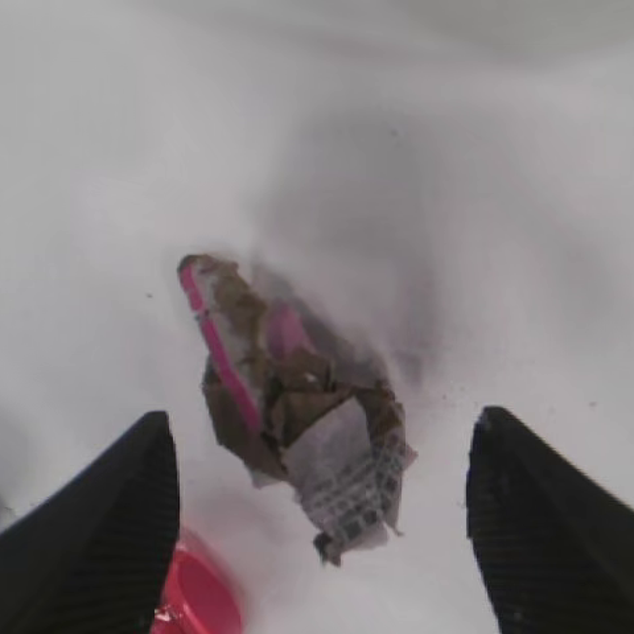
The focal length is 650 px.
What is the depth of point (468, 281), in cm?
13.5
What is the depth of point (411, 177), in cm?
12.6
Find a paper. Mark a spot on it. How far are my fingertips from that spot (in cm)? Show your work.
Where the fingertips would meet: at (319, 428), depth ≈ 12.1 cm
Paper: at (297, 411), depth ≈ 11.8 cm
Forward = object depth − fingertip depth = 11.8 − 12.1 = -0.3 cm
Right of the fingertips ≈ -0.4 cm
Down from the fingertips ≈ -0.4 cm
Total distance = √(forward² + right² + down²) = √((-0.3)² + (-0.4)² + (-0.4)²) = 0.6 cm
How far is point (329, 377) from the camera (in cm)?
12.2
